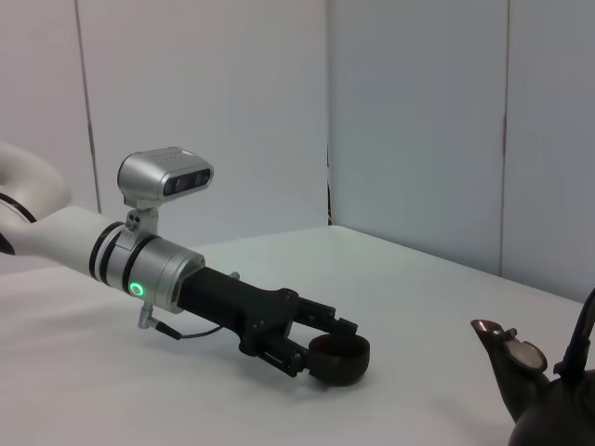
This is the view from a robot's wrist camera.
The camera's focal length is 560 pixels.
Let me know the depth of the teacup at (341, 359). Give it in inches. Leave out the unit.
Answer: 17.5
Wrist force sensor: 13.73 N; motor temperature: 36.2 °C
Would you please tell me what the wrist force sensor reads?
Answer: It reads 13.73 N.
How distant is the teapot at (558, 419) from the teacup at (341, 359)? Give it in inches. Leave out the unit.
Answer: 7.7
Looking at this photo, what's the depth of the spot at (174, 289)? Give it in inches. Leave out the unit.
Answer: 18.4
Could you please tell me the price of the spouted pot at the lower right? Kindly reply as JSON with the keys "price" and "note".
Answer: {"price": null, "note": "Sorry, the price can't be told from the photo."}
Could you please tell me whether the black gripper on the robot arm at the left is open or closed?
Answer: It is partly open, with its two fingers spread apart at the small dark cup.
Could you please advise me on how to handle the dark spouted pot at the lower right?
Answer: Please keep it upright and move it gently, so that nothing spills from its spout.
